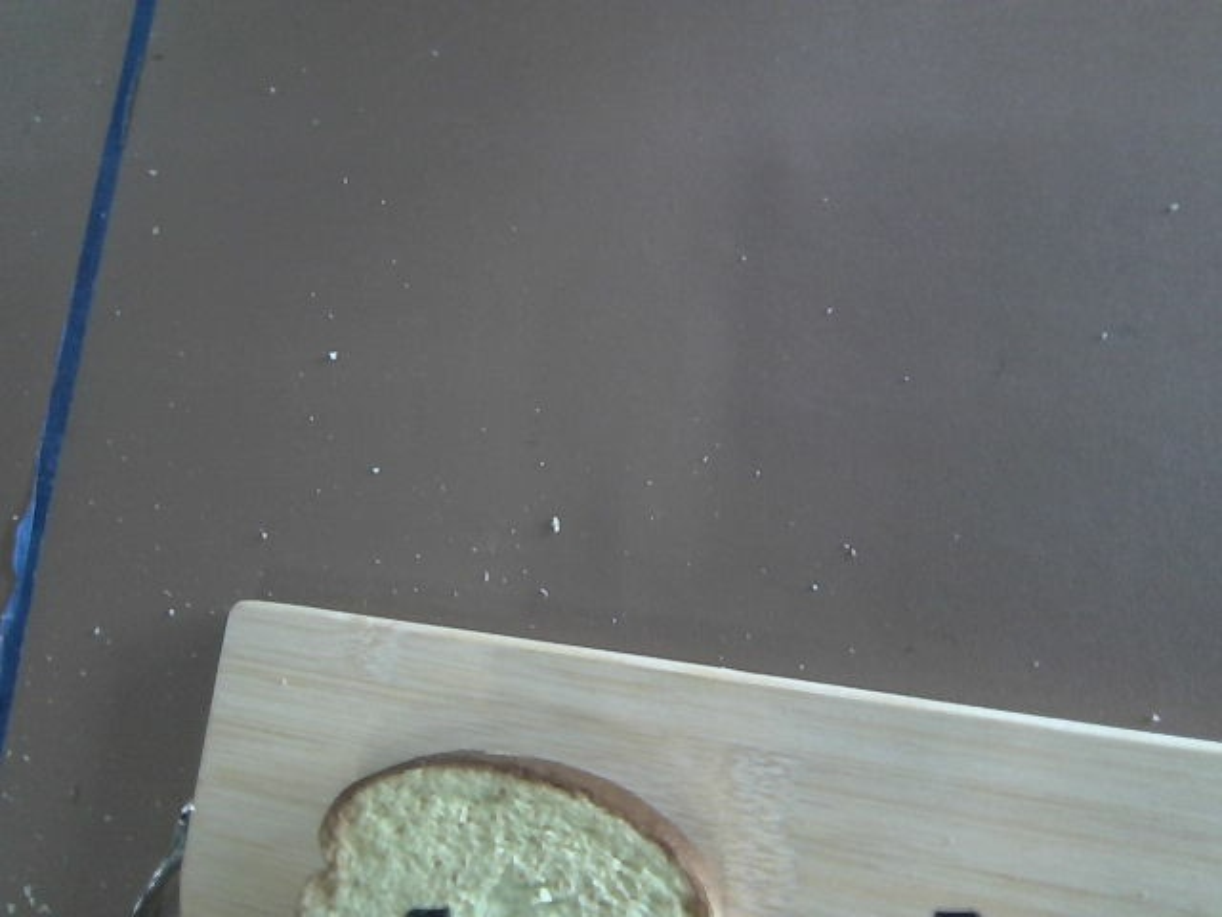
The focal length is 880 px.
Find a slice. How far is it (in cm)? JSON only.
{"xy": [461, 831], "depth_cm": 22.2}
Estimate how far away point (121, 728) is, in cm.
28.9
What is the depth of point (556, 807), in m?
0.217
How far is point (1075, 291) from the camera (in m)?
0.237
